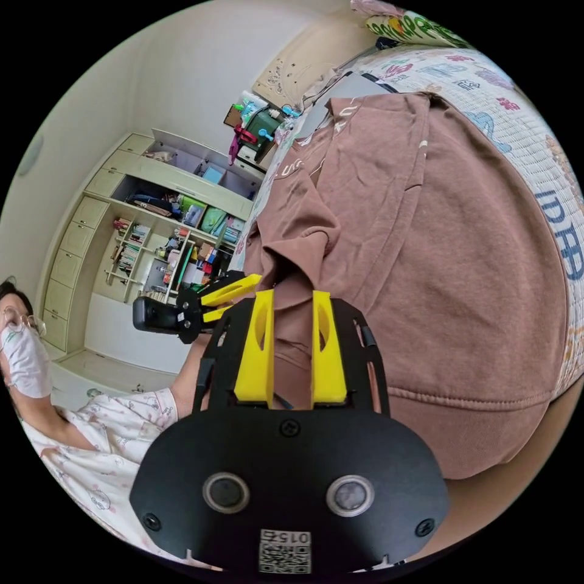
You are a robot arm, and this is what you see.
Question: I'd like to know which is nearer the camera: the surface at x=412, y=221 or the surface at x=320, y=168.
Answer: surface at x=412, y=221

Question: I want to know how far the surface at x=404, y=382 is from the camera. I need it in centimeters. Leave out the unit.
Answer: 10.4

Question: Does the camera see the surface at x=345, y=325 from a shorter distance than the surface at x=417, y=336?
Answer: yes

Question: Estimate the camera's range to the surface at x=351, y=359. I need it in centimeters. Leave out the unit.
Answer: 7.2

